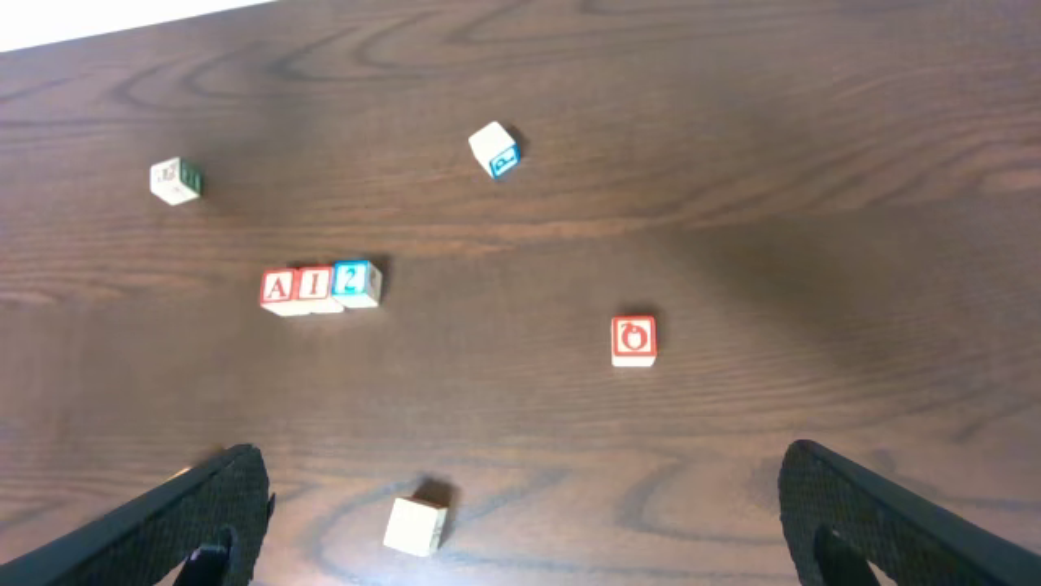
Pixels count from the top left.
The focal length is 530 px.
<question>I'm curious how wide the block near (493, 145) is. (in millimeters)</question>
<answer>35 millimeters</answer>
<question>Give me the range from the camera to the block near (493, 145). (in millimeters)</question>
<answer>451 millimeters</answer>
